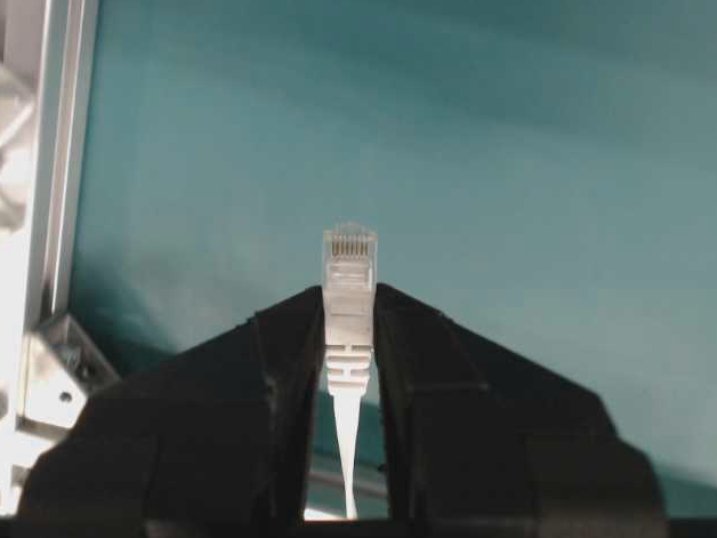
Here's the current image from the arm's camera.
Q: What is the depth value of the spot at pixel (x=38, y=157)?
A: 0.191 meters.
Q: I'd like to know which is nearer the camera: the spot at pixel (x=514, y=225) or the spot at pixel (x=513, y=481).
A: The spot at pixel (x=513, y=481).
Q: Please verify whether the lens is less than 0.1 meters from the spot at pixel (x=466, y=412). Answer yes or no.
A: Yes.
Q: What's the distance from my viewpoint to the spot at pixel (x=200, y=282)?
A: 0.231 meters.
Q: In three-dimensional space, how far apart are the spot at pixel (x=644, y=297) and the spot at pixel (x=513, y=481)?
A: 0.161 meters.
Q: Guess how far the spot at pixel (x=644, y=297) is from the lens.
A: 0.218 meters.
